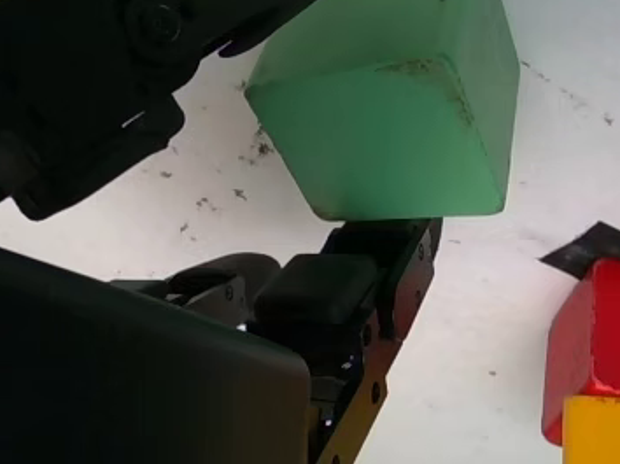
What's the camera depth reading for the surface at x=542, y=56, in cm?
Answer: That's 18.3 cm.
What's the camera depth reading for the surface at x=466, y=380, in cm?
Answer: That's 33.9 cm.
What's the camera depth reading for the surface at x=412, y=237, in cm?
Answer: That's 16.5 cm.
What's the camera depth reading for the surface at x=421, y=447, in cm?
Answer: That's 41.7 cm.
